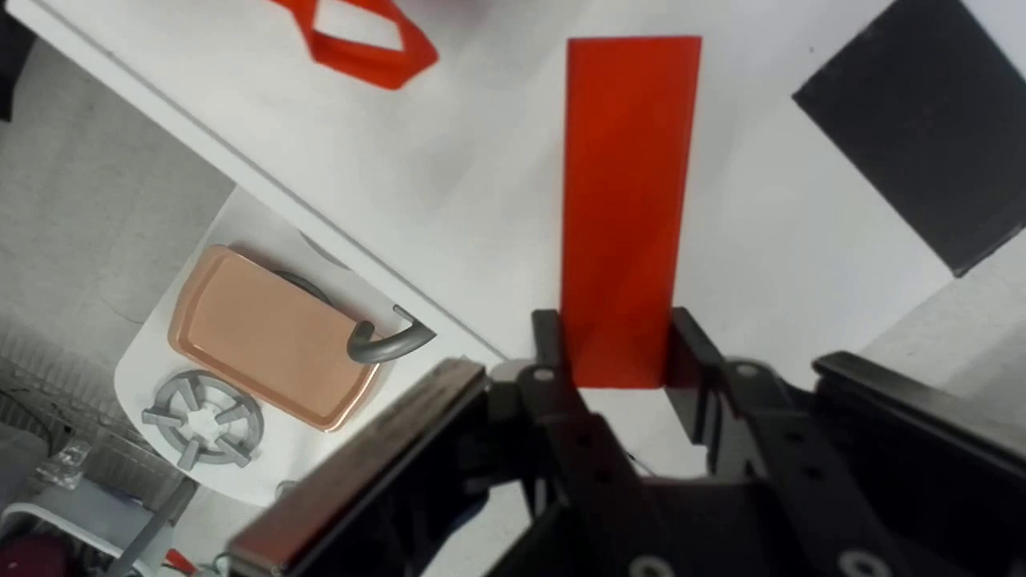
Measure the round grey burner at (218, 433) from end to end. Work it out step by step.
Real span ≈ 13.0 cm
Edges: (155, 398), (252, 452)
Apparent span = √((252 − 155)² + (452 − 398)²) = 111 px
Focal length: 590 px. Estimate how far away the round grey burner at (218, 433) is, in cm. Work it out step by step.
Depth = focal length × real span ÷ apparent span = 590 × 13.0 ÷ 111 = 69.1 cm
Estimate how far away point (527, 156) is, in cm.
20.1
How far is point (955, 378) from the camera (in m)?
1.054
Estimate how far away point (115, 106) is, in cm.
103.7
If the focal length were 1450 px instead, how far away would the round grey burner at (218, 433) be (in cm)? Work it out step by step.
Depth = focal length × real span ÷ apparent span = 1450 × 13.0 ÷ 111 = 169.8 cm
